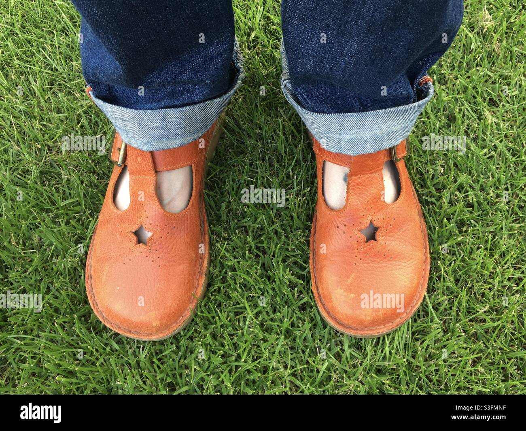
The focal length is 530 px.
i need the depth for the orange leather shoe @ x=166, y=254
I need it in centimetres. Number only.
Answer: 40.7
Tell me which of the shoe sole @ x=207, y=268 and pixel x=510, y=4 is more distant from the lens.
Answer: pixel x=510, y=4
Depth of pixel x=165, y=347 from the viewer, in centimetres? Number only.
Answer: 43.1
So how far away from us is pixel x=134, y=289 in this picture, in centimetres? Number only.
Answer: 40.2
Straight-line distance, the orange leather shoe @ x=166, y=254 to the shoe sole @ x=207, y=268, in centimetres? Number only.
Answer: 4.6
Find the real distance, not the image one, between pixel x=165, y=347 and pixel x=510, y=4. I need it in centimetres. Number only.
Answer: 47.1
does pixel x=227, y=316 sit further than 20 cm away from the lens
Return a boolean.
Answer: true
